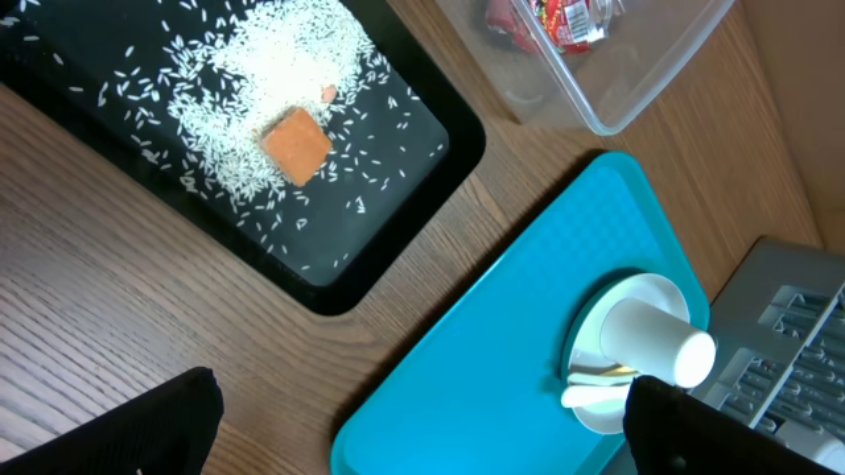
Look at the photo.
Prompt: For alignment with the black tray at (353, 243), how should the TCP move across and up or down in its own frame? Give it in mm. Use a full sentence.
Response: Move the gripper 55 mm to the left and 80 mm down.

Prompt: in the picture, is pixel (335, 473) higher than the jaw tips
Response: No.

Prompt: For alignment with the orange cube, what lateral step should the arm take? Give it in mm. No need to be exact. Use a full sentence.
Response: The side offset from the fingertips to the orange cube works out to 84 mm to the left.

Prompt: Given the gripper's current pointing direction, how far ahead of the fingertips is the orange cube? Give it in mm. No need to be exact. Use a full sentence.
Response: Along where the gripper points, the separation between its tips and the orange cube is 212 mm.

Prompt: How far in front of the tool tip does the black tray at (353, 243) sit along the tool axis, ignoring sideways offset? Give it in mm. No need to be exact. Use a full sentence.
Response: The gripper's remaining advance to be level with the black tray is 230 mm.

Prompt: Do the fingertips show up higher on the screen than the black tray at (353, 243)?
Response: No.

